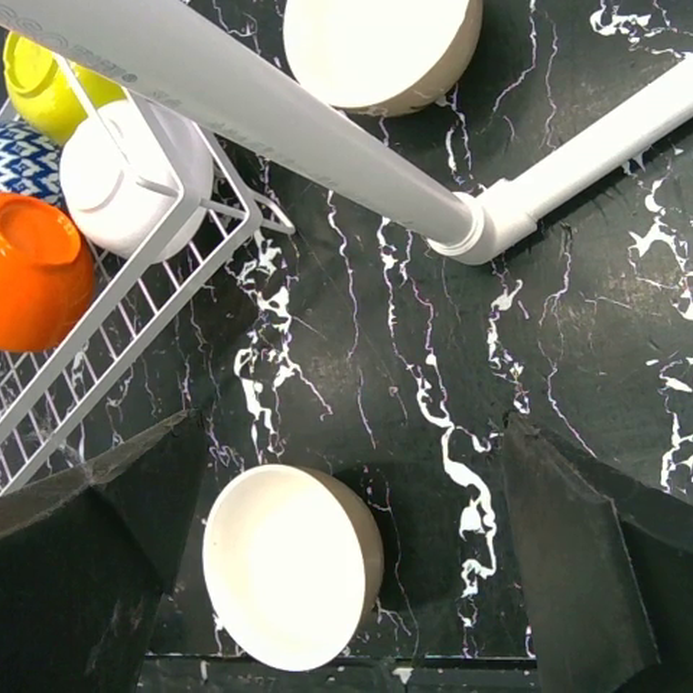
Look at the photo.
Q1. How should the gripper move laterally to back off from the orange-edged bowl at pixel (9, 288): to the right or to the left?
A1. right

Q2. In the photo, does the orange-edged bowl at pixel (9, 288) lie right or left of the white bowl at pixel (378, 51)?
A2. left

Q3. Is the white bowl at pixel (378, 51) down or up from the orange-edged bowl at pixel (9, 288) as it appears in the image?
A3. up

